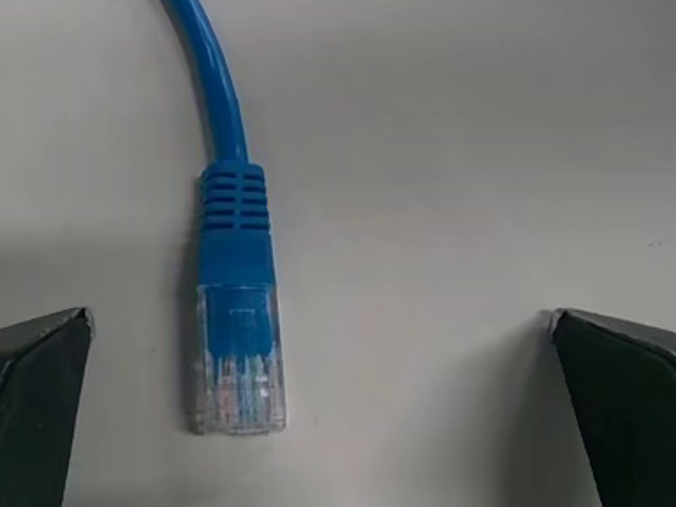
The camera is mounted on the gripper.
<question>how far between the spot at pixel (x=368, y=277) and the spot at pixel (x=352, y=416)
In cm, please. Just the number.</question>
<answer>2.1</answer>
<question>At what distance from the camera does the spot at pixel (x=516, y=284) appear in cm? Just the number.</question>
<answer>10.9</answer>
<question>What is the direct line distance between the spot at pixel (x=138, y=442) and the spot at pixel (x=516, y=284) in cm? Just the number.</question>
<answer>6.1</answer>
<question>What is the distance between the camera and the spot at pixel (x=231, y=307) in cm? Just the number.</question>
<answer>9.6</answer>
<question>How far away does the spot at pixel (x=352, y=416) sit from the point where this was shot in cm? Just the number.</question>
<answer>10.1</answer>
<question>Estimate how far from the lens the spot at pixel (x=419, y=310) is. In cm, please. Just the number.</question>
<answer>10.6</answer>
